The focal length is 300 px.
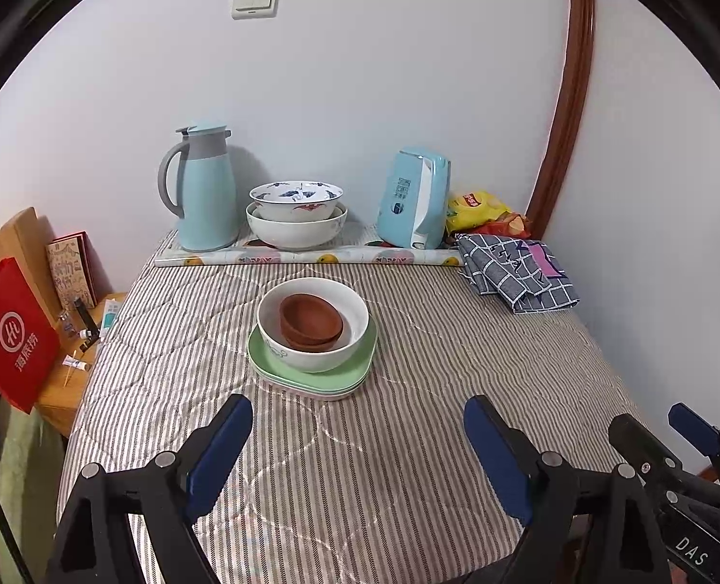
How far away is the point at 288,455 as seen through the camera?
0.840 ft

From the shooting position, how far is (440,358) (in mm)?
392

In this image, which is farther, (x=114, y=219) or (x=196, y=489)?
(x=114, y=219)

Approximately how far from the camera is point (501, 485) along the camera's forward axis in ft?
0.235

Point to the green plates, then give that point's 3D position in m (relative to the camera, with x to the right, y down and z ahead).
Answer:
[310,376], at (-0.054, 0.093, 0.315)

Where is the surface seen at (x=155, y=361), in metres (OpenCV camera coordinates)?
(-0.269, 0.085, 0.314)

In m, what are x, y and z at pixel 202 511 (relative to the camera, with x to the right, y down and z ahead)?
(-0.045, 0.061, 0.058)

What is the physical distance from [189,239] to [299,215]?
0.742 feet

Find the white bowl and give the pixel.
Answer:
(315,349)

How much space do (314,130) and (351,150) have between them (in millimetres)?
96

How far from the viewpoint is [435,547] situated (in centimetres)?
19.2

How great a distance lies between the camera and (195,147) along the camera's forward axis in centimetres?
41.6

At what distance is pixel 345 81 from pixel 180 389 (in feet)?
2.056

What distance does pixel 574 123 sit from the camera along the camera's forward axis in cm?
55.9

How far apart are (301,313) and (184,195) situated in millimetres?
344

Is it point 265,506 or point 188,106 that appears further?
point 188,106

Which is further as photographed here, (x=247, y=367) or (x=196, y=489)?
(x=247, y=367)

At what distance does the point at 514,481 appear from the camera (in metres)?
0.065

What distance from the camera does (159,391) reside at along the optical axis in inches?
11.13
